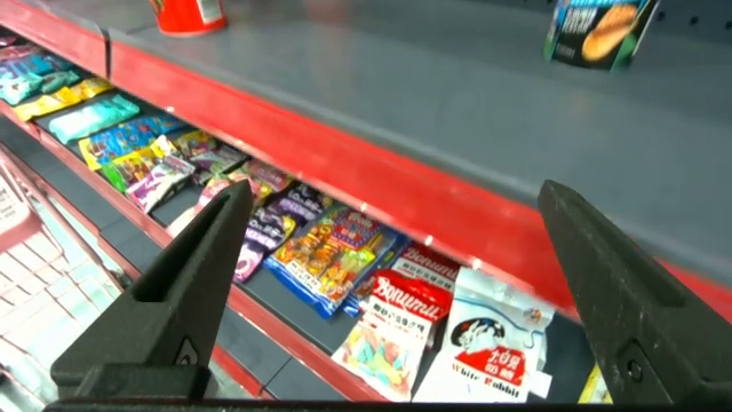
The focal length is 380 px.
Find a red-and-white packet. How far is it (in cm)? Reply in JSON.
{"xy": [380, 353], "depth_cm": 54.3}
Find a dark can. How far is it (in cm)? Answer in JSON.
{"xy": [598, 28], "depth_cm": 26.4}
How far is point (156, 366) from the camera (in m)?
0.064
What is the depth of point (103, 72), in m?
0.388
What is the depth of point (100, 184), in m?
0.883
